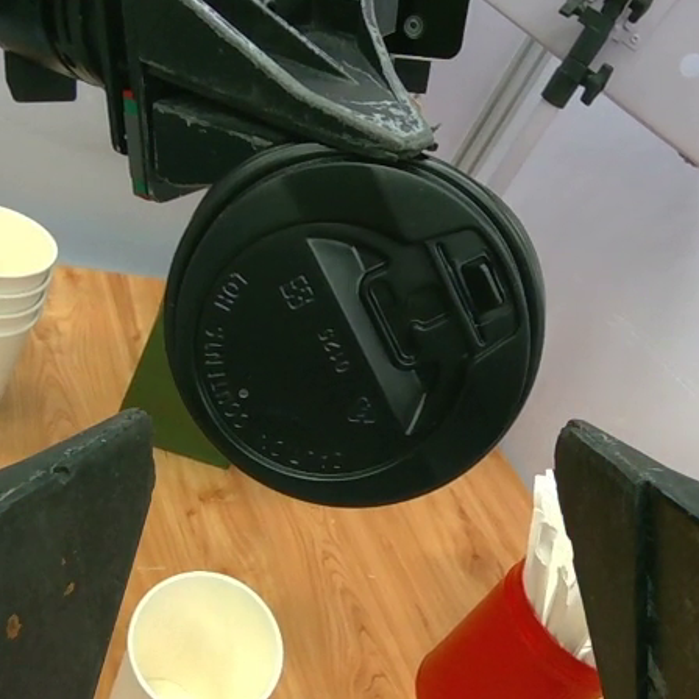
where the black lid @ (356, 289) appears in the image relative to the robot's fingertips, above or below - above
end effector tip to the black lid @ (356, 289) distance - 1.2 inches
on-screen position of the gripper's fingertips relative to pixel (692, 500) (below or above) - above
